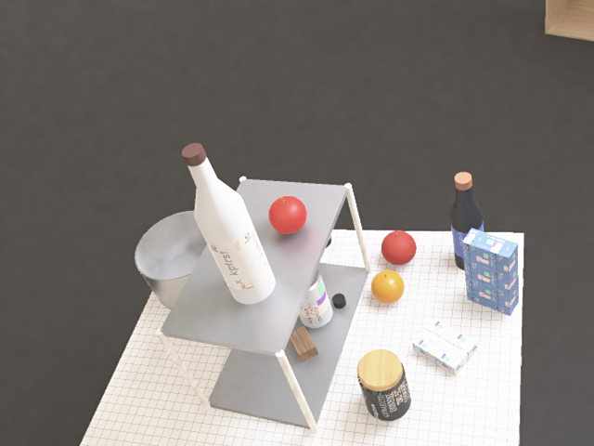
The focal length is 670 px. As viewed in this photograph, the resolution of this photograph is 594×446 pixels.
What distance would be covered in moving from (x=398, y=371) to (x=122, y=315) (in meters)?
1.489

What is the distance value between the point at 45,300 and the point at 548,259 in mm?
1789

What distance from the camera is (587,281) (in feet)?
6.609

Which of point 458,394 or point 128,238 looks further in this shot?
point 128,238

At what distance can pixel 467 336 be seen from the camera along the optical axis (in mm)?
1218

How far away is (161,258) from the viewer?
1.548 m

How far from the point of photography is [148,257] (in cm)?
150.8

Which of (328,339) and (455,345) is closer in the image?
(455,345)

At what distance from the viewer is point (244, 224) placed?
3.273 ft

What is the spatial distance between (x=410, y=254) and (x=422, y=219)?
100.1 cm

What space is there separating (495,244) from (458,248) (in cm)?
15.5

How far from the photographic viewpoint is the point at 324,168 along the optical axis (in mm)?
2658

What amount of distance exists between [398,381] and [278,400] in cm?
25.2

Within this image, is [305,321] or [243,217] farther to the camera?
[305,321]

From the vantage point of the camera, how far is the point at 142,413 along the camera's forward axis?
1303mm

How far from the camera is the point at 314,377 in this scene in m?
1.255

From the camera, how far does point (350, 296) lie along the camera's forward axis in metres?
1.367

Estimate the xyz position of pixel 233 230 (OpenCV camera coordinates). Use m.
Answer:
(-0.093, 0.012, 0.985)

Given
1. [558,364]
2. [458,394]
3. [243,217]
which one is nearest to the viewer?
[243,217]

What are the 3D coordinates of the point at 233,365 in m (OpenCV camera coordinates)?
(-0.125, 0.280, 1.317)

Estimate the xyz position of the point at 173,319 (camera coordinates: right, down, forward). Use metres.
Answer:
(-0.207, 0.160, 1.118)

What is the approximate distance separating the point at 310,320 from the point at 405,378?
0.253 metres

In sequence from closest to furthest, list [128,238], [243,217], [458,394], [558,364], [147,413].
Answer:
1. [243,217]
2. [458,394]
3. [147,413]
4. [558,364]
5. [128,238]
